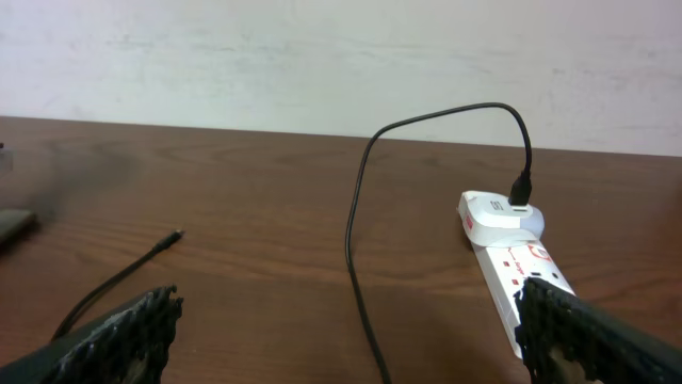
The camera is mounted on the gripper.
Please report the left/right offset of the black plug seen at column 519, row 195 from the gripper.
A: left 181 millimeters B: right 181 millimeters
B
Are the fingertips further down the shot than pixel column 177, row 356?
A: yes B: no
B
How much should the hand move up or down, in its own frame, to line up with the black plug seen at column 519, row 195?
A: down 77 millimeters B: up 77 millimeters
A
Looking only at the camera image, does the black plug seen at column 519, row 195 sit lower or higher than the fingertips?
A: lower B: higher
B
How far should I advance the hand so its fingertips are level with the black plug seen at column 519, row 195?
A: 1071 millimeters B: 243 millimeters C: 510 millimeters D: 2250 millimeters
B
